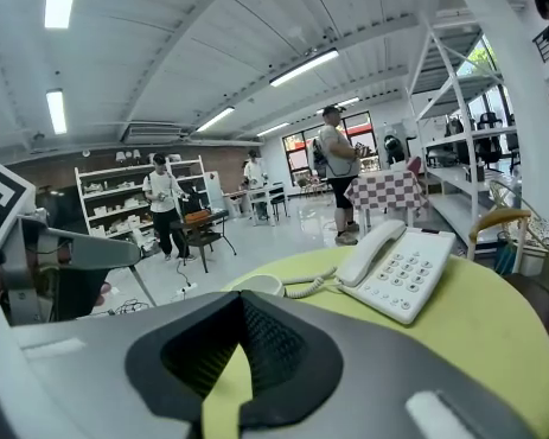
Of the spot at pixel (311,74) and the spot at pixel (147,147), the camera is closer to the spot at pixel (311,74).
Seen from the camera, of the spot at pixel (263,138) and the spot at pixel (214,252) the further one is the spot at pixel (263,138).
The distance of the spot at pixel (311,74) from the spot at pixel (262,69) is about 100 cm.
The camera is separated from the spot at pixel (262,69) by 237 cm.
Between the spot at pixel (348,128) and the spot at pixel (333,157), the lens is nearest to the spot at pixel (333,157).
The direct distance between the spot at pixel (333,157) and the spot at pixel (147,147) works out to 409 cm.
